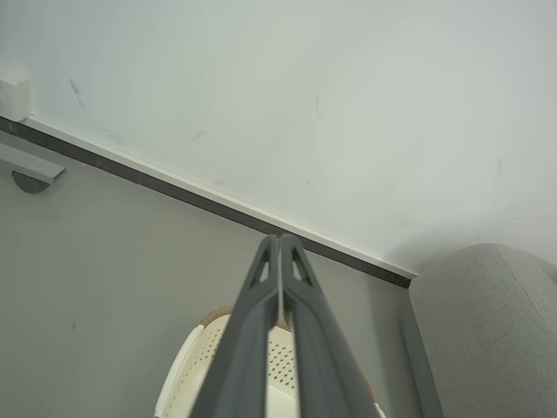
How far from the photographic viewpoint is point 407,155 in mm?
631

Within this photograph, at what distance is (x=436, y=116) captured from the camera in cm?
57.7

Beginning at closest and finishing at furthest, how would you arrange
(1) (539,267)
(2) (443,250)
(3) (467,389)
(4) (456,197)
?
(3) (467,389) < (1) (539,267) < (4) (456,197) < (2) (443,250)

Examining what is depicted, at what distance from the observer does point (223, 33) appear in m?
0.516

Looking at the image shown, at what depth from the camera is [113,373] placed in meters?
0.415

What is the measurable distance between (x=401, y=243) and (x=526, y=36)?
50.8 centimetres

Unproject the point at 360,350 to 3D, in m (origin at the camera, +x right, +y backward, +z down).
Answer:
(0.192, -0.650, 0.334)

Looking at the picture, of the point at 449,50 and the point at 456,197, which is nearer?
the point at 449,50

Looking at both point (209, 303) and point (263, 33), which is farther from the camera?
point (209, 303)

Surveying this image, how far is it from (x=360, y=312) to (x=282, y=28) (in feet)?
2.206

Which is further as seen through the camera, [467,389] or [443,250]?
[443,250]

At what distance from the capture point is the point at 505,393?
16.52 inches

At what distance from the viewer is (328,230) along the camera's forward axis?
0.781 metres

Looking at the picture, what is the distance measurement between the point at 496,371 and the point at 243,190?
0.615 m

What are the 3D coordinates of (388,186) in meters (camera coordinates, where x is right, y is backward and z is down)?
(0.262, -0.682, -0.054)

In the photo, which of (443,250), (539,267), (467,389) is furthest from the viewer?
(443,250)

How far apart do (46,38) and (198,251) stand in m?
0.525

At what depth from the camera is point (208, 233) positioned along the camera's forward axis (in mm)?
711

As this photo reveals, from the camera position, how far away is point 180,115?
613 mm

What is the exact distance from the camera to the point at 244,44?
525 mm

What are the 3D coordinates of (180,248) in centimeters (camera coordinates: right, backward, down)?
(-22.5, -64.1, 9.2)

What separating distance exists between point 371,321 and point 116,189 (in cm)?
72.8

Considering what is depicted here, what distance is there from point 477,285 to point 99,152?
34.57 inches
